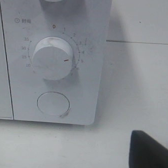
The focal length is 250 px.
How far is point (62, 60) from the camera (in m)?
0.221
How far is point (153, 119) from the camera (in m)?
0.325
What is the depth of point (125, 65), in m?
0.432
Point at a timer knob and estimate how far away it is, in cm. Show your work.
Position in the image: (52, 58)
Opposite edges: (52, 37), (52, 80)
Span in the image = 80 - 37 = 43 px
Physical span ≈ 3.9 cm
Depth = focal length · physical span / span in the image = 250 · 3.9 / 43 = 22.7 cm
